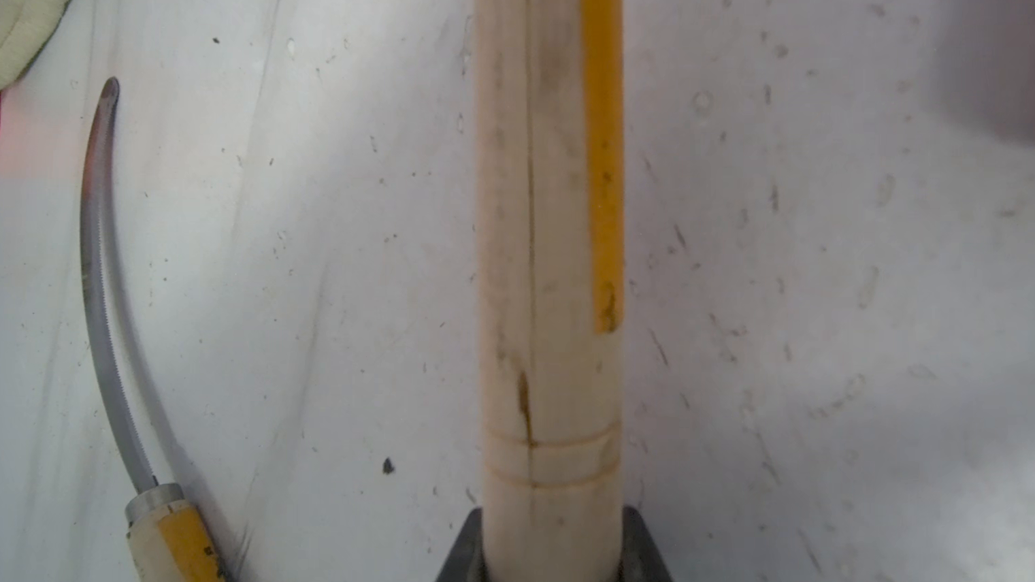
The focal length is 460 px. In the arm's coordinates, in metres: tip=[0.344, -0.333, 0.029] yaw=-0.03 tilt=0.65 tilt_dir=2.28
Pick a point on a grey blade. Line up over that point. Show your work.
Grey blade: at (96, 186)
Spot straight below the gripper: (579, 514)
Gap right in the picture ≈ -0.225 m
Gap up in the picture ≈ 0.087 m
Picture right, in the arm's axes = (cos(yaw), sin(yaw)) = (cos(-0.03), sin(-0.03)) = (1.000, -0.030)
Picture up, in the arm's axes = (-sin(yaw), cos(yaw)) = (0.030, 1.000)
Move = gap right × picture right + gap up × picture up = -0.225 × (1.000, -0.030) + 0.087 × (0.030, 1.000) = (-0.222, 0.094) m
Goal = tip + move = (0.344, -0.333) + (-0.222, 0.094) = (0.122, -0.239) m
Distance to move = √((-0.222)² + 0.094²) = 0.241 m
Lined up to begin with (within 0.02 m)? 0.241 ≥ 0.02, so no
